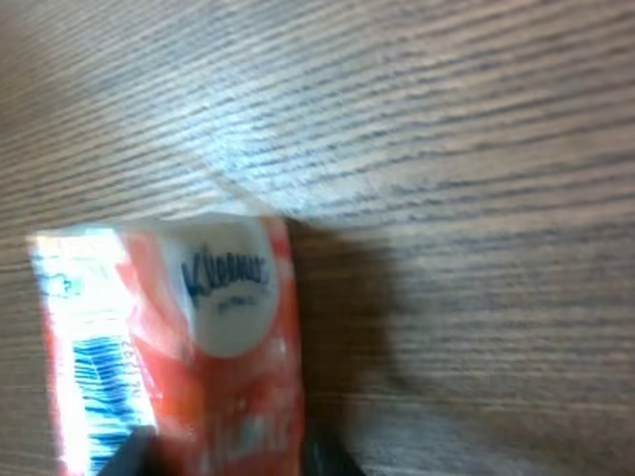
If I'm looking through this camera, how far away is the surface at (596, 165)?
9.7 cm
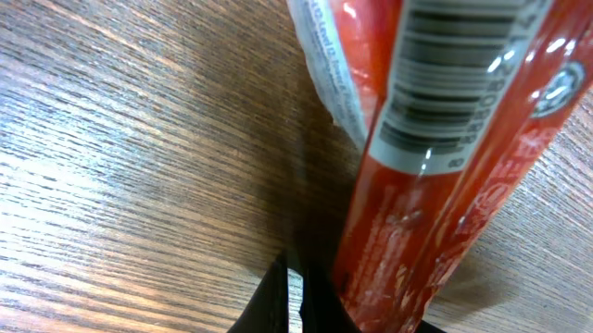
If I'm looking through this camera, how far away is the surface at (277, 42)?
6.7 cm
